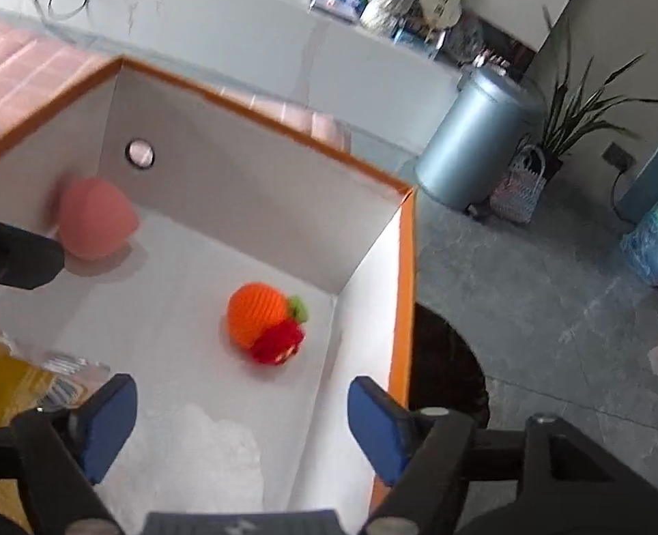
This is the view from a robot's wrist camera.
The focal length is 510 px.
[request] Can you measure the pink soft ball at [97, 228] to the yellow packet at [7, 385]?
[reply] 12.8 cm
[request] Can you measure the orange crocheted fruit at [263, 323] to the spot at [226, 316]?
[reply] 2.8 cm
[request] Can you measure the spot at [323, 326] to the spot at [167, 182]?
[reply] 15.3 cm
